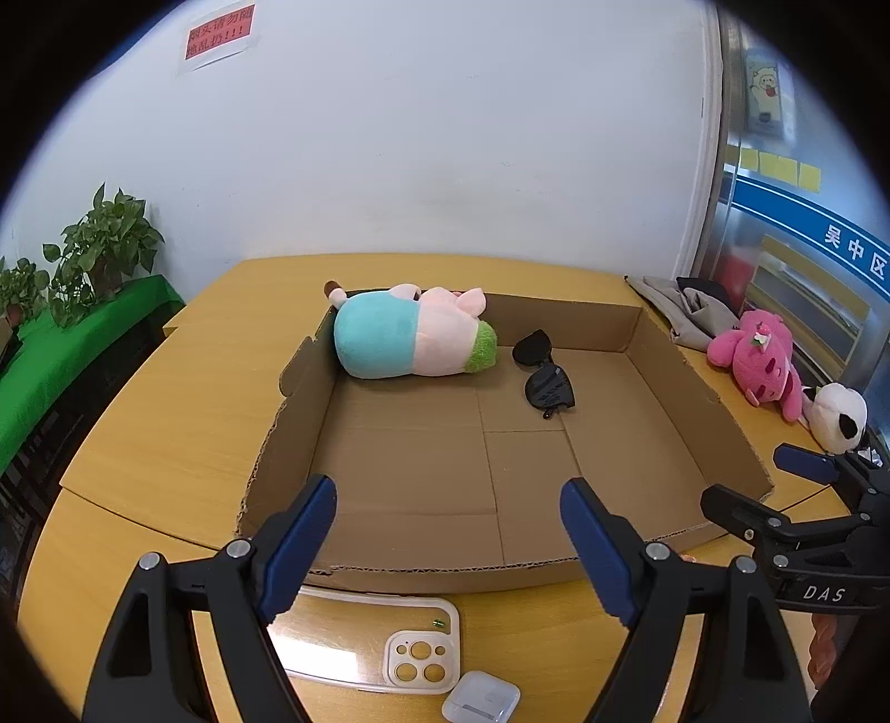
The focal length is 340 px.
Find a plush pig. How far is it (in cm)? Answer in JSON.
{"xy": [394, 332], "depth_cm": 34.3}
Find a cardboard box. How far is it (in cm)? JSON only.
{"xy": [449, 473], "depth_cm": 29.9}
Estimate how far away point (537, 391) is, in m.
0.38
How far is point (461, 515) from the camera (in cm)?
26.7
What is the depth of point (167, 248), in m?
0.73
